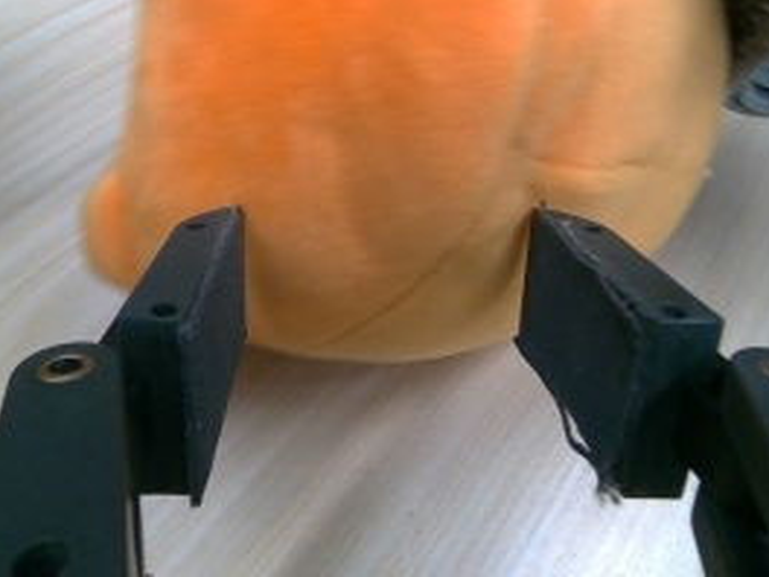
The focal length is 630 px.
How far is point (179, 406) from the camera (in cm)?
7.1
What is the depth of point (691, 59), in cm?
12.2
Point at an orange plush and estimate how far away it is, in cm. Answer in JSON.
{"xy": [432, 45], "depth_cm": 10.9}
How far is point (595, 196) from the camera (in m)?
0.107
